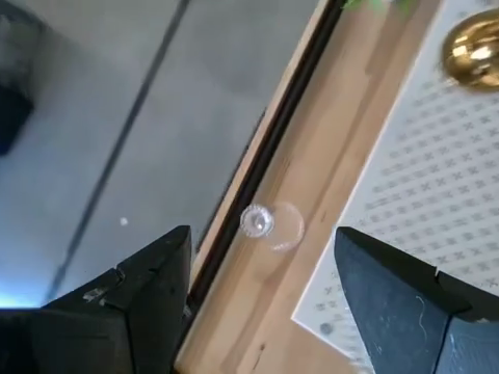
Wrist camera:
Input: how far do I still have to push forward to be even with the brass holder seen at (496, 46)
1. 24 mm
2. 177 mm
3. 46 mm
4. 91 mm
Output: 2
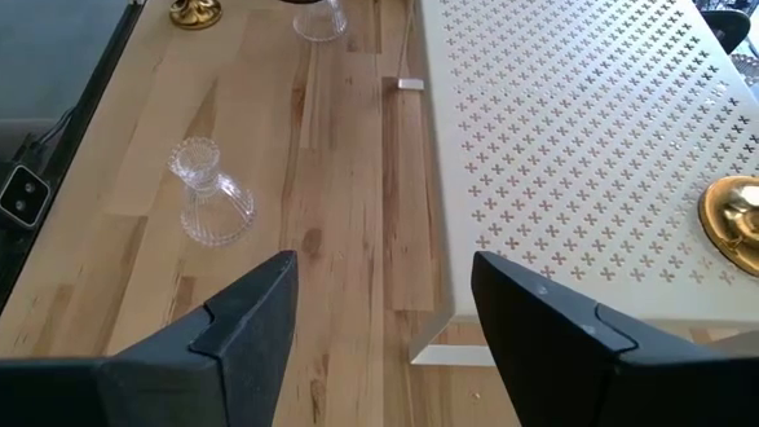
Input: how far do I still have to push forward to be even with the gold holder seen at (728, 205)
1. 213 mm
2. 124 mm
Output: 2
